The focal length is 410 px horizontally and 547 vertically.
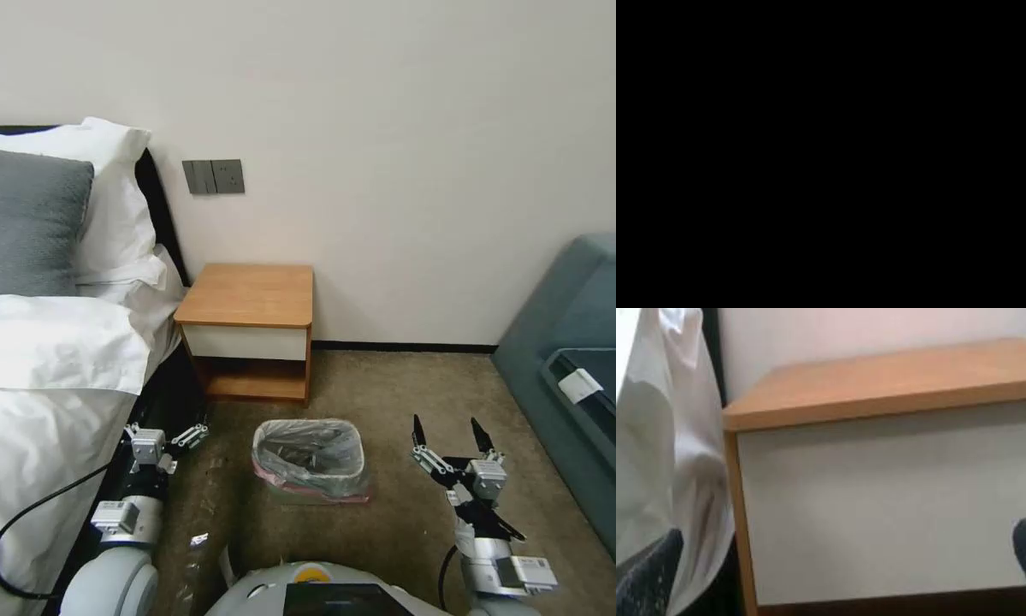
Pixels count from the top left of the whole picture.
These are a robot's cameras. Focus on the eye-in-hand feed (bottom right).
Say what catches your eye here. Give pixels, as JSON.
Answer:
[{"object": "table", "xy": [934, 376]}]

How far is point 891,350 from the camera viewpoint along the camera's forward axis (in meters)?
0.713

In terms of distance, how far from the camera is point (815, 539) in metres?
0.442

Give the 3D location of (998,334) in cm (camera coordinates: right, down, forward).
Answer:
(29.6, -15.9, 70.4)

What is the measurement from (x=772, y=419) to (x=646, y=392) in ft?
0.576

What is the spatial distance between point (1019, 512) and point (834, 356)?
0.389 m

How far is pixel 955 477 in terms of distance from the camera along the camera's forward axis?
414mm

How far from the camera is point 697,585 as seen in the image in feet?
1.448

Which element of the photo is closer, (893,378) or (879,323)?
(893,378)

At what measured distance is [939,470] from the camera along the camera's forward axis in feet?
1.358

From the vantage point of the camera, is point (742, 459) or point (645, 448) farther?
point (742, 459)

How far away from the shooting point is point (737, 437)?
0.423 meters

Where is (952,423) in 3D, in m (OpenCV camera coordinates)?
(0.127, -0.028, 0.403)

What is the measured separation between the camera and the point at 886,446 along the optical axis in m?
0.413

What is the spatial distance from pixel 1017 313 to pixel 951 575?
0.424 meters

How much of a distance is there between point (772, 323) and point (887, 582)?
0.413 m

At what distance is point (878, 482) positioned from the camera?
42.2cm

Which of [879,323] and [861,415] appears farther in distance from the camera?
[879,323]
